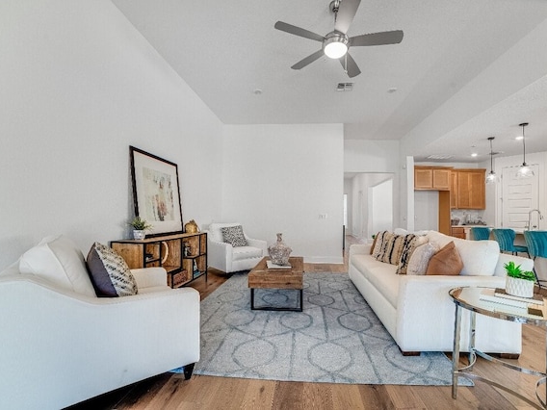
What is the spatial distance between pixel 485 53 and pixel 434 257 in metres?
2.56

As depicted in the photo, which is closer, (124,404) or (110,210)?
(124,404)

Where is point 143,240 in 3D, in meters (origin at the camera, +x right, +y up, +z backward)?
(-1.35, -0.37, -3.01)

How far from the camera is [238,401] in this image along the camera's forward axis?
1692 mm

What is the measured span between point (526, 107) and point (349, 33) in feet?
8.10

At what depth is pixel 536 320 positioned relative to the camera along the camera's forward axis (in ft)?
4.36

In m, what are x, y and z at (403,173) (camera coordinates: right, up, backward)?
(3.17, 0.76, -6.66)

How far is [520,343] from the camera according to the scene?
2.05 m

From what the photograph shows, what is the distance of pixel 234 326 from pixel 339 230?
375 cm

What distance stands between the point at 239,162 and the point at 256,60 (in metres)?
2.92

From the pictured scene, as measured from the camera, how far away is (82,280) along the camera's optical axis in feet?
5.47

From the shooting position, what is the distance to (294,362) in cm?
210

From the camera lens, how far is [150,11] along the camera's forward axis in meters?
2.80

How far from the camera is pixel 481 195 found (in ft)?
23.6

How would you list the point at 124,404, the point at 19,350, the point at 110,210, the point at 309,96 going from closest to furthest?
the point at 19,350
the point at 124,404
the point at 110,210
the point at 309,96

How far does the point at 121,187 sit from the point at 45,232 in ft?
3.18

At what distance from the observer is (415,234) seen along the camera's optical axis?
3513 millimetres

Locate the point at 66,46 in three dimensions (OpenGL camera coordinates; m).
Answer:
(-1.65, 1.27, -2.32)

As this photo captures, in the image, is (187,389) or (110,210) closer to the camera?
(187,389)

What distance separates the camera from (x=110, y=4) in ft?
9.04

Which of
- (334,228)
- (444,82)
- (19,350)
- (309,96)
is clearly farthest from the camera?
(334,228)

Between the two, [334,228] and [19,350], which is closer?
[19,350]

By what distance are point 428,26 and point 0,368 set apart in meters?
4.04
